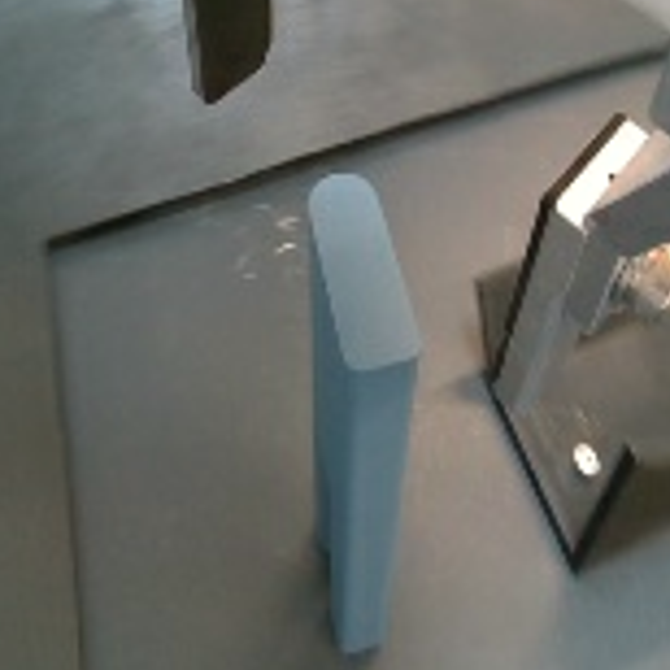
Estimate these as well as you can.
Input: What's the distance from my viewpoint to the point at (363, 15) (m)? No need to be exact.
Output: 0.41
Input: Order the point at (254, 245) and the point at (537, 572) by distance to the camera: which is closest?
Output: point at (537, 572)
Input: Range to the point at (633, 54) (m)? No need to be exact.
Output: 0.47
Input: What's the z-distance of the point at (485, 402) from the camera (m)? No need to be exact.
Output: 0.34
Input: If I drew a straight line from the point at (633, 54) to the point at (363, 15), how long would it be (m)? No need to be exact.
Output: 0.19
Input: Give me the depth of the point at (280, 380). Measure in m. No need to be exact.
Output: 0.35
